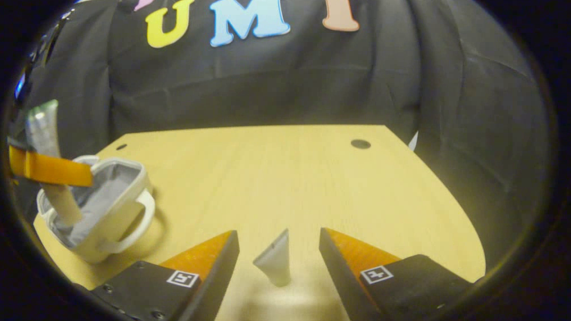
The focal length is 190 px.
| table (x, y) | [310, 180] |
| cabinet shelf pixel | Not found. |
